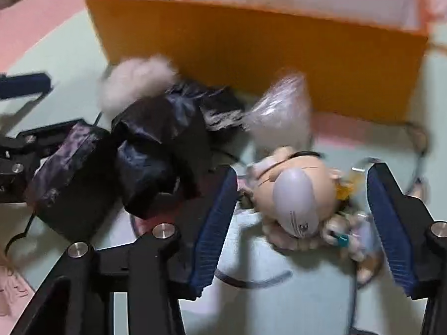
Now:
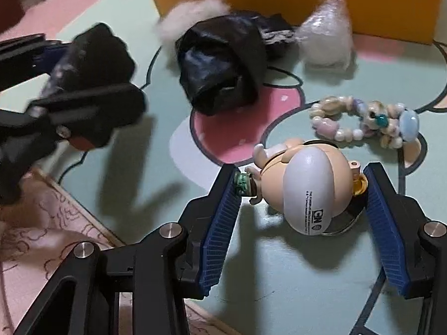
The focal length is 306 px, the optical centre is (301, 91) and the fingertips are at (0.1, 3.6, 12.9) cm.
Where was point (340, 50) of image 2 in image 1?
[295, 137]
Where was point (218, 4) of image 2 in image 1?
[164, 67]
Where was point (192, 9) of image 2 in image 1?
[138, 69]
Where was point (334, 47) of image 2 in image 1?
[288, 135]
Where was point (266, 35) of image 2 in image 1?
[210, 120]
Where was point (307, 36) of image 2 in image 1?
[256, 127]
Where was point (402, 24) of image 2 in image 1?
[368, 104]
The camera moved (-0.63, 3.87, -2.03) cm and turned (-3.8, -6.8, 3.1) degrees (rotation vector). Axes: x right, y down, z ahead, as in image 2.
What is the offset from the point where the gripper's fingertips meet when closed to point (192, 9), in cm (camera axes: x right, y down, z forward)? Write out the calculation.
Match in image 1: (138, 69)
Lens distortion: too large to triangulate
Depth by eye ≈ 20.7 cm
Right of the camera ≈ -7.9 cm
Down from the camera ≈ -6.0 cm
Offset = (right, down, depth) - fingertips = (-7.9, -6.0, 20.7) - (0.1, 3.6, 12.9) = (-8.0, -9.6, 7.8) cm
Between the fingers? no
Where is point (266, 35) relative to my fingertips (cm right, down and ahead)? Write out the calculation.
Match in image 1: (210, 120)
Lens distortion: small
Without the rotation = (210, 120) rotated by (3.8, 6.8, -3.1) degrees = (250, 103)
Parallax in y = 103 - 35 = 68 px
Pixels from centre = 103 - 91 = 12 px
Depth = (focal length * move down - pixels from centre * move ahead) / parallax = (306 * 3.87 - 12 * (-2.03)) / 68 = (1184.22 - (-24.36)) / 68 = 1208.58 / 68 = 17.8 cm
Right of the camera = (x - centre x) * depth / focal length = (266 - 301) * 17.8 / 306 = -2.0 cm
Down from the camera = (y - centre y) * depth / focal length = (35 - 91) * 17.8 / 306 = -3.3 cm
Offset = (right, down, depth) - fingertips = (-2.0, -3.3, 17.8) - (0.1, 3.6, 12.9) = (-2.1, -6.9, 4.9) cm
Between the fingers? no
